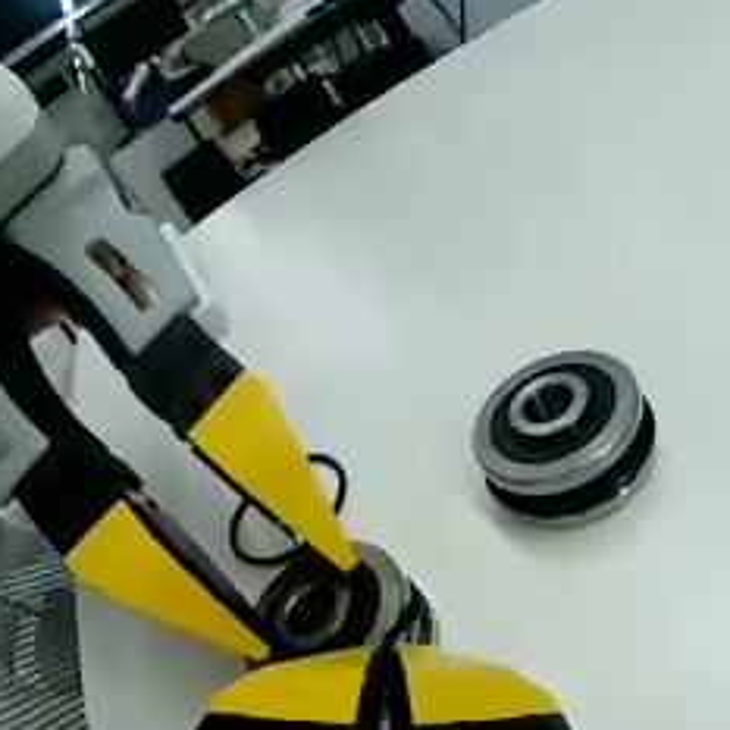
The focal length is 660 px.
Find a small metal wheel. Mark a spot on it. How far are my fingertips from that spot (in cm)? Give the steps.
Where the fingertips would meet: pixel (386, 638), depth ≈ 12.5 cm
Small metal wheel: pixel (568, 430), depth ≈ 13.9 cm
Ahead = object depth - fingertip depth = 13.9 - 12.5 = 1.4 cm
Right of the fingertips ≈ 4.0 cm
Down from the fingertips ≈ -4.1 cm
Total distance = sqrt(ahead^2 + right^2 + down^2) = sqrt(1.4^2 + 4.0^2 + (-4.1)^2) = 5.9 cm
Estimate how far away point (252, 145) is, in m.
3.63
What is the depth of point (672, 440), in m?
0.14
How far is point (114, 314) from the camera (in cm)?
15.0
